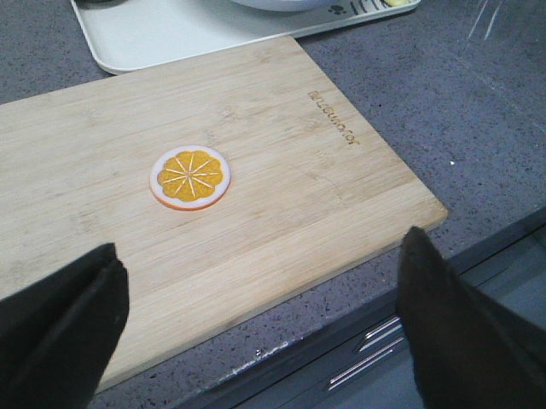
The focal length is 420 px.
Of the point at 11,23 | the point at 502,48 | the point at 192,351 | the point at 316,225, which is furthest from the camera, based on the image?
the point at 502,48

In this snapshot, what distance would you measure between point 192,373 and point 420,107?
11.71 inches

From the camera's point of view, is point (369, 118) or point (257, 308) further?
point (369, 118)

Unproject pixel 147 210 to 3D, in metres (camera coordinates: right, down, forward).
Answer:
(-0.086, 0.017, 0.286)

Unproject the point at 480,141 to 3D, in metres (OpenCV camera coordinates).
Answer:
(0.181, -0.039, 0.369)

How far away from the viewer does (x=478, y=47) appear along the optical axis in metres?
0.455

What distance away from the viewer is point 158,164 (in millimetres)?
307

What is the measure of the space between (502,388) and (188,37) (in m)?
0.422

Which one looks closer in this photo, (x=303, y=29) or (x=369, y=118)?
(x=369, y=118)

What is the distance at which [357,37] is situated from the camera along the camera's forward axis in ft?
1.483

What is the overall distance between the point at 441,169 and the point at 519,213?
6.6 cm

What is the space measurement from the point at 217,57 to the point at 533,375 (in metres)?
0.373

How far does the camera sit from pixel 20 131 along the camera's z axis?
0.319 m

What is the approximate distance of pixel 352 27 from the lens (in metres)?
0.463

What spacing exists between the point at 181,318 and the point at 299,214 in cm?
10.4

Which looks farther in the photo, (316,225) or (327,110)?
(327,110)

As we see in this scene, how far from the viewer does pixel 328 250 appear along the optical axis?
280mm

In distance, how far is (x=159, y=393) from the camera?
0.230 m

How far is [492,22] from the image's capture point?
0.488m

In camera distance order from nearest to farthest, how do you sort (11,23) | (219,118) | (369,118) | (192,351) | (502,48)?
1. (192,351)
2. (219,118)
3. (369,118)
4. (11,23)
5. (502,48)

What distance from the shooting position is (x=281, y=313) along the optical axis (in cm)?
26.1

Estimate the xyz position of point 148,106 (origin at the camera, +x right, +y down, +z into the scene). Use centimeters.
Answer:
(-10.4, -6.6, 34.7)

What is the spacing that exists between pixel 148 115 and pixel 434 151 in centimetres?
24.1
